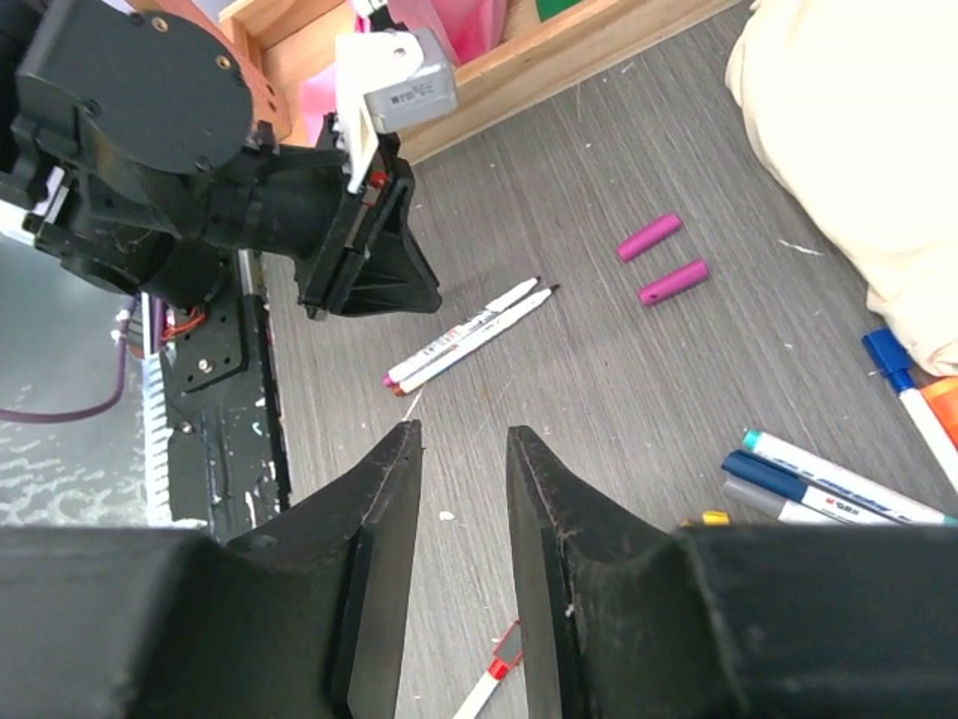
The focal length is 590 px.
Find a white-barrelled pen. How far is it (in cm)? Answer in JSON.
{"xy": [500, 322], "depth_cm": 40.2}
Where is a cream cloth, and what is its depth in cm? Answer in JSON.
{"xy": [843, 86], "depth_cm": 32.2}
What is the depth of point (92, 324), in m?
0.573
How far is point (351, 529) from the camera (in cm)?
8.0
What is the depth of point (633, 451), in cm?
34.8
